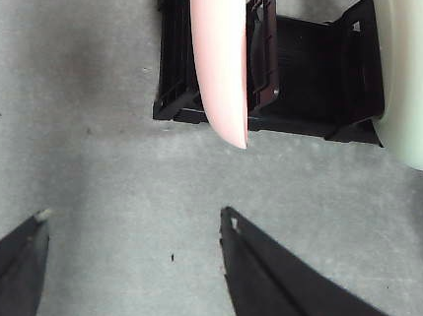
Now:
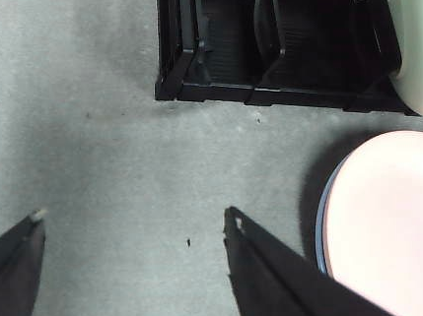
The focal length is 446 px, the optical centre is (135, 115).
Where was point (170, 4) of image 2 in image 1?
[176, 28]
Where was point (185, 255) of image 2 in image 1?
[169, 269]
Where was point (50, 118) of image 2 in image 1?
[53, 132]
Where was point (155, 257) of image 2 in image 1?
[141, 270]
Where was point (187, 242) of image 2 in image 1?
[171, 257]
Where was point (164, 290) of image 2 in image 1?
[147, 300]
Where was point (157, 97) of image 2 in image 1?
[154, 117]
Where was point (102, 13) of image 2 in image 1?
[108, 27]
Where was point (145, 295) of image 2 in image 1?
[130, 304]
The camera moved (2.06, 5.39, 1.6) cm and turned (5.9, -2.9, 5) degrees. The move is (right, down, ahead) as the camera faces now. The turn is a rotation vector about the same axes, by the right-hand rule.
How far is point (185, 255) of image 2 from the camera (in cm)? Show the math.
Match in image 1: (169, 269)
Lens distortion: small
Without the rotation = (169, 269) rotated by (-5.9, 2.9, -5) degrees = (210, 319)
Parallax in y = 319 - 255 = 64 px
Pixels from centre = 319 - 115 = 204 px
Depth = (focal length * move down - pixels from centre * move ahead) / parallax = (446 * 5.39 - 204 * 1.6) / 64 = (2403.94 - 326.4) / 64 = 2077.54 / 64 = 32.5 cm
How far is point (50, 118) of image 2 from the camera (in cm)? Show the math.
Match in image 1: (53, 132)
Lens distortion: small
Without the rotation = (53, 132) rotated by (-5.9, 2.9, -5) degrees = (79, 184)
Parallax in y = 184 - 118 = 66 px
Pixels from centre = 184 - 115 = 69 px
Depth = (focal length * move down - pixels from centre * move ahead) / parallax = (446 * 5.39 - 69 * 1.6) / 66 = (2403.94 - 110.4) / 66 = 2293.54 / 66 = 34.8 cm
